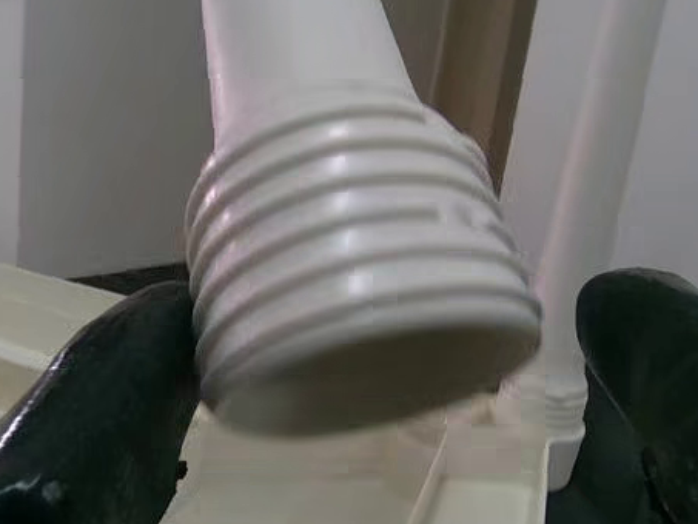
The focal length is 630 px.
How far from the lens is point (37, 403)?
6.5 centimetres

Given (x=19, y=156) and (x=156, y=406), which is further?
(x=19, y=156)

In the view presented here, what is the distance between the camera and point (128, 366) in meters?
0.07

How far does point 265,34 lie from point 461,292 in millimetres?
51

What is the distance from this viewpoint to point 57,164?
34.53 inches

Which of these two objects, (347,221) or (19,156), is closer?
(347,221)

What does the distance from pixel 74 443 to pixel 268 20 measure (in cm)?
6.6

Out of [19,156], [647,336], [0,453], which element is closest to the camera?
[0,453]

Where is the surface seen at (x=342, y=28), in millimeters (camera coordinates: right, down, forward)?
(-1, -35, 93)

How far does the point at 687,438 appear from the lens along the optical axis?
0.243 ft

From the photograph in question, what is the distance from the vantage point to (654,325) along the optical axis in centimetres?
8.1

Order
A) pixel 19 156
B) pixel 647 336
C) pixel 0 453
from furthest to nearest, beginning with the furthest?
pixel 19 156
pixel 647 336
pixel 0 453

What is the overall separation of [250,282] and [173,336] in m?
0.01

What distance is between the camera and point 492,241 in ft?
0.26

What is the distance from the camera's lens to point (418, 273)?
71mm

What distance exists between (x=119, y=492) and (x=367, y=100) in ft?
0.17

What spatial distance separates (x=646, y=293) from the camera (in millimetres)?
84

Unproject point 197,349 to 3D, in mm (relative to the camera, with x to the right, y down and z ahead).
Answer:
(-18, 10, 76)

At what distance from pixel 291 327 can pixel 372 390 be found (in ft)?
0.05

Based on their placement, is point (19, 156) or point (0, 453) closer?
point (0, 453)

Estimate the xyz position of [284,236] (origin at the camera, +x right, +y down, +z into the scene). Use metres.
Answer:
(-0.008, -0.003, 0.075)

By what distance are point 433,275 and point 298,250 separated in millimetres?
16

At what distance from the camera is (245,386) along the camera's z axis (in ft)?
0.25
